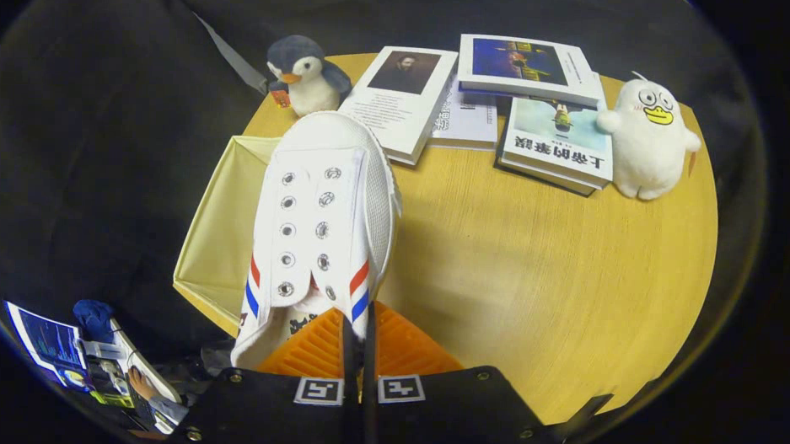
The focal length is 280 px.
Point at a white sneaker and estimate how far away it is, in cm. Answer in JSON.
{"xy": [324, 219], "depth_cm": 13.1}
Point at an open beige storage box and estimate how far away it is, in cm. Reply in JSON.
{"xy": [215, 244], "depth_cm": 38.5}
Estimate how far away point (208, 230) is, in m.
0.37
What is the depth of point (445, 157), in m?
0.46
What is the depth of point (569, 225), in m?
0.33
